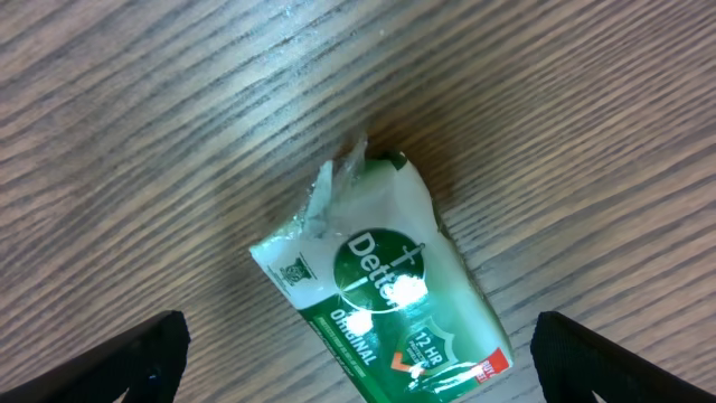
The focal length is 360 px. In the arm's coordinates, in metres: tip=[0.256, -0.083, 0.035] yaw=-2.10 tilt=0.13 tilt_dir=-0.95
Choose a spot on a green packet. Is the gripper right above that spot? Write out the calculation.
Green packet: at (361, 262)
Spot straight below the gripper: (351, 296)
Error right in the picture ≈ 0.003 m
Error up in the picture ≈ 0.011 m
Picture right, in the arm's axes = (cos(yaw), sin(yaw)) = (cos(-2.10), sin(-2.10)) = (-0.505, -0.863)
Picture up, in the arm's axes = (-sin(yaw), cos(yaw)) = (0.863, -0.505)
Move = error right * picture right + error up * picture up = 0.003 * (-0.505, -0.863) + 0.011 * (0.863, -0.505) = (0.008, -0.008) m
New position = tip + move = (0.256, -0.083) + (0.008, -0.008) = (0.264, -0.091) m
Length of the move = sqrt(0.008^2 + (-0.008)^2) = 0.011 m
Lined up (within 0.02 m)? 0.011 < 0.02, so yes
